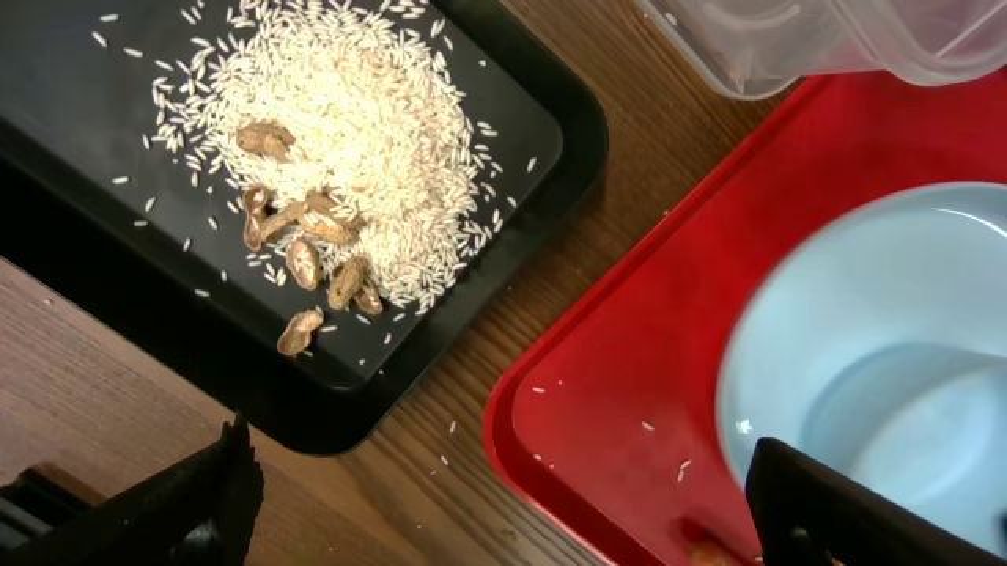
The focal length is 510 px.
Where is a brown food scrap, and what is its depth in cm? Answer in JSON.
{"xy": [295, 340], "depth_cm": 23.8}
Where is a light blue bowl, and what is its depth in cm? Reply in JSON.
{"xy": [866, 367], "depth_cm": 25.0}
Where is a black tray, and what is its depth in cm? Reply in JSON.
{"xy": [317, 401], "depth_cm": 24.2}
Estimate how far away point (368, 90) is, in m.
0.202
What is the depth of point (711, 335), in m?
0.249
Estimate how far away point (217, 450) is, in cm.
8.4
